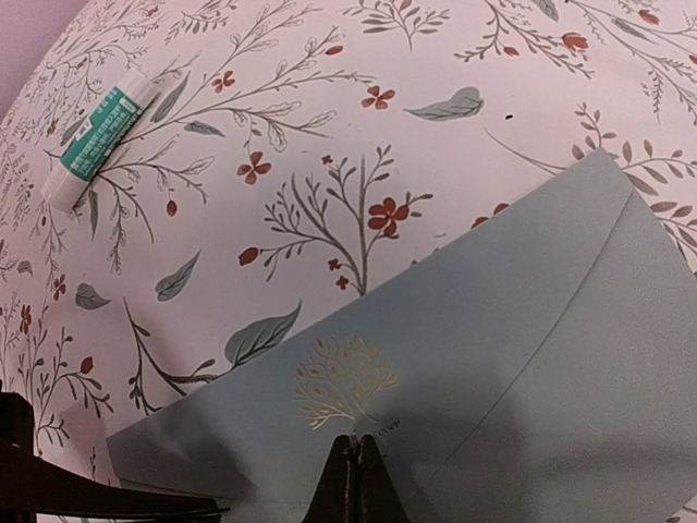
Compute the depth of the surface at (376, 110) in camera coordinates.
1. 61 millimeters
2. 29 millimeters
3. 130 millimeters
4. 14 millimeters
3
What's the depth to the surface at (284, 471)?
1. 101 millimeters
2. 156 millimeters
1
Along the optical axis, what's the offset from the surface at (70, 435) to the surface at (113, 90)?
1. 56 millimeters
2. 27 millimeters
2
What is the distance between the camera and the surface at (356, 486)?
1. 75 millimeters
2. 37 millimeters
3. 26 millimeters
4. 53 millimeters
1
camera to the surface at (121, 483) distance pls
1. 76 millimeters
2. 116 millimeters
2
